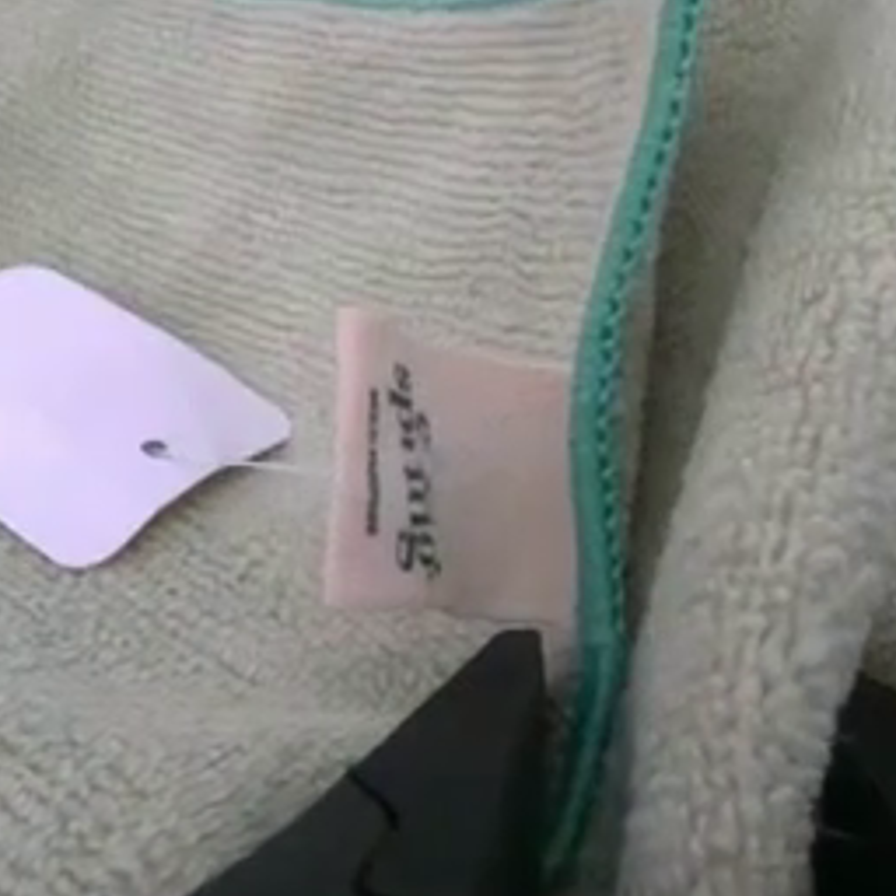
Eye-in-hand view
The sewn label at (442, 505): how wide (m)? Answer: 0.025
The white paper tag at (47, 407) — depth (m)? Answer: 0.135
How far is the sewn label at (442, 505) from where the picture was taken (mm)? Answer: 123
